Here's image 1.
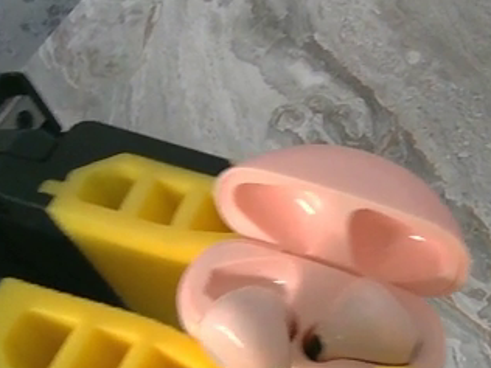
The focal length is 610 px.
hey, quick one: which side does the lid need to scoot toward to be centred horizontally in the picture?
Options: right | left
left
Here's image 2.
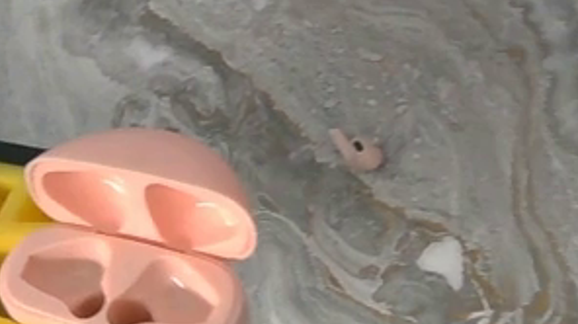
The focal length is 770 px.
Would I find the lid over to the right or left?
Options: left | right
left
